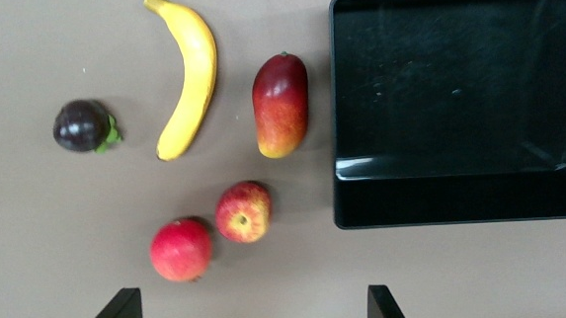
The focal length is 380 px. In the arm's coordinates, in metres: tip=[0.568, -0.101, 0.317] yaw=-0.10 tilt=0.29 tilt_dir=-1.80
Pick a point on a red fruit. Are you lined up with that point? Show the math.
Red fruit: pixel (181, 248)
Going straight down, the gripper lands at: (280, 115)
Gap right in the picture ≈ -0.127 m
Gap up in the picture ≈ -0.168 m
Picture right, in the arm's axes = (cos(yaw), sin(yaw)) = (cos(-0.10), sin(-0.10)) = (0.995, -0.100)
Picture up, in the arm's axes = (-sin(yaw), cos(yaw)) = (0.100, 0.995)
Move = gap right × picture right + gap up × picture up = -0.127 × (0.995, -0.100) + (-0.168) × (0.100, 0.995) = (-0.143, -0.154) m
Goal = tip + move = (0.568, -0.101) + (-0.143, -0.154) = (0.425, -0.255) m
Distance to move = √((-0.143)² + (-0.154)²) = 0.210 m
Lined up (within 0.02 m)? 0.210 ≥ 0.02, so no
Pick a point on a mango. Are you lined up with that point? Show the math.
Mango: pixel (281, 105)
Going straight down, the gripper lands at: (280, 115)
Gap right in the picture ≈ 0.001 m
Gap up in the picture ≈ 0.011 m
Picture right, in the arm's axes = (cos(yaw), sin(yaw)) = (cos(-0.10), sin(-0.10)) = (0.995, -0.100)
Picture up, in the arm's axes = (-sin(yaw), cos(yaw)) = (0.100, 0.995)
Move = gap right × picture right + gap up × picture up = 0.001 × (0.995, -0.100) + 0.011 × (0.100, 0.995) = (0.002, 0.011) m
Goal = tip + move = (0.568, -0.101) + (0.002, 0.011) = (0.570, -0.090) m
Distance to move = √(0.002² + 0.011²) = 0.011 m
Lined up (within 0.02 m)? 0.011 < 0.02, so yes
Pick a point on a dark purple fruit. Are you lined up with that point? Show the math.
Dark purple fruit: pixel (83, 125)
Going straight down, the gripper lands at: (280, 115)
Gap right in the picture ≈ -0.222 m
Gap up in the picture ≈ -0.009 m
Picture right, in the arm's axes = (cos(yaw), sin(yaw)) = (cos(-0.10), sin(-0.10)) = (0.995, -0.100)
Picture up, in the arm's axes = (-sin(yaw), cos(yaw)) = (0.100, 0.995)
Move = gap right × picture right + gap up × picture up = -0.222 × (0.995, -0.100) + (-0.009) × (0.100, 0.995) = (-0.222, 0.013) m
Goal = tip + move = (0.568, -0.101) + (-0.222, 0.013) = (0.346, -0.088) m
Distance to move = √((-0.222)² + 0.013²) = 0.222 m
Lined up (within 0.02 m)? 0.222 ≥ 0.02, so no
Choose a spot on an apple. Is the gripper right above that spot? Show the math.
Apple: pixel (243, 210)
Going straight down, the gripper lands at: (280, 115)
Gap right in the picture ≈ -0.047 m
Gap up in the picture ≈ -0.116 m
Picture right, in the arm's axes = (cos(yaw), sin(yaw)) = (cos(-0.10), sin(-0.10)) = (0.995, -0.100)
Picture up, in the arm's axes = (-sin(yaw), cos(yaw)) = (0.100, 0.995)
Move = gap right × picture right + gap up × picture up = -0.047 × (0.995, -0.100) + (-0.116) × (0.100, 0.995) = (-0.058, -0.111) m
Goal = tip + move = (0.568, -0.101) + (-0.058, -0.111) = (0.510, -0.212) m
Distance to move = √((-0.058)² + (-0.111)²) = 0.125 m
Lined up (within 0.02 m)? 0.125 ≥ 0.02, so no
